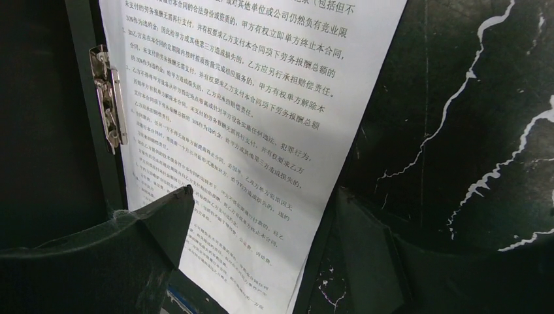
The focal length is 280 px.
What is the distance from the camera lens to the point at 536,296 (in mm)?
40

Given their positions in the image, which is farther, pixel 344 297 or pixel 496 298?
pixel 344 297

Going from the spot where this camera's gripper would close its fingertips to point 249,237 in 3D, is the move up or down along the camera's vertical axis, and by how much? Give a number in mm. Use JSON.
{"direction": "down", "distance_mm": 39}

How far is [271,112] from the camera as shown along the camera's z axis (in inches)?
6.08

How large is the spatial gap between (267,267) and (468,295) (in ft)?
0.549

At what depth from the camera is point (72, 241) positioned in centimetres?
7.9

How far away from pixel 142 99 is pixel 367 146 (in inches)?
7.05

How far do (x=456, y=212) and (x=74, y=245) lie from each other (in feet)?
0.454

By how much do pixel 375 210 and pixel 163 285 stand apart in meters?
0.088

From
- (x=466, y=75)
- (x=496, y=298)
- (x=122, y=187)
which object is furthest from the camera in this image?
(x=122, y=187)

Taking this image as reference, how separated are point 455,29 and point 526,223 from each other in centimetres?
7.9

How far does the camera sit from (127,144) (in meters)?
0.264

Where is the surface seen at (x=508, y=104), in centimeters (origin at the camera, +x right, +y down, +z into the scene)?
(8.2, -2.0, 9.9)

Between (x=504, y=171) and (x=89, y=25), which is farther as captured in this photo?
(x=89, y=25)

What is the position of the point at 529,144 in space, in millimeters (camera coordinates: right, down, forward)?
(89, -6, 99)

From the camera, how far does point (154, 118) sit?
0.727ft

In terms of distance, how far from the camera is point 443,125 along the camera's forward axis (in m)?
0.112

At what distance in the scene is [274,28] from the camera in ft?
0.446

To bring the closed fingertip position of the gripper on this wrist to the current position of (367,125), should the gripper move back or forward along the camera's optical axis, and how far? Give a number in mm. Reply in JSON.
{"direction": "back", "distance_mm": 20}

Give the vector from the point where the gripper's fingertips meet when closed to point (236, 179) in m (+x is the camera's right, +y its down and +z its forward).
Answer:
(-0.020, -0.004, 0.041)

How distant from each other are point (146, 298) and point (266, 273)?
0.410 feet

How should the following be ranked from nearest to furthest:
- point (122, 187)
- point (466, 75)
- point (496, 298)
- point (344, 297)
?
1. point (496, 298)
2. point (466, 75)
3. point (344, 297)
4. point (122, 187)

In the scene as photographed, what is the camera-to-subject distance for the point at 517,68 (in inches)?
3.71

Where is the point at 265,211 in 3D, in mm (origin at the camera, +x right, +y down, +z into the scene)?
(-8, 34, 185)

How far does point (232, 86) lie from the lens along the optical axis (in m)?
0.163

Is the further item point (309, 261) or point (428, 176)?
point (309, 261)

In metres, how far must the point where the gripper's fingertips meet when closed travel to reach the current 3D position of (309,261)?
0.062
